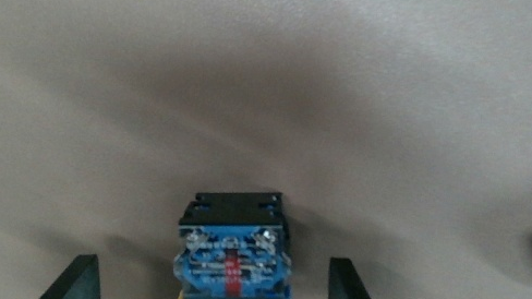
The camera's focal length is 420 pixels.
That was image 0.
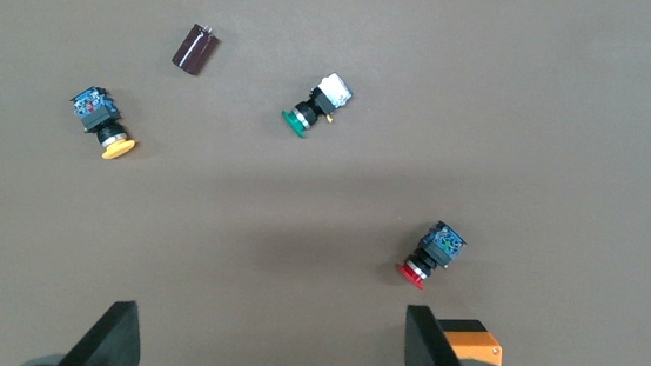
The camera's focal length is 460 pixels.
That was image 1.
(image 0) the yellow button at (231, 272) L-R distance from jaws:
6 millimetres right
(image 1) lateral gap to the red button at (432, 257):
161 millimetres right
